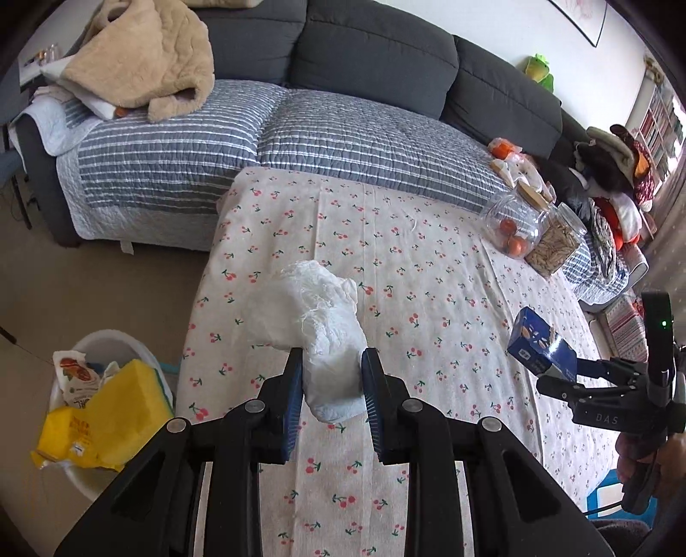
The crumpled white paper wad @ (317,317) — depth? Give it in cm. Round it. 12cm or so.
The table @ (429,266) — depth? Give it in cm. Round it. 36cm or so.
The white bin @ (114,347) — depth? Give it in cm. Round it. 21cm or so.
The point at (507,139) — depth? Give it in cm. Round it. 76cm or so.
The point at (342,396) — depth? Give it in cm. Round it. 11cm or so.
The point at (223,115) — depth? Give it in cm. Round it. 41cm or so.
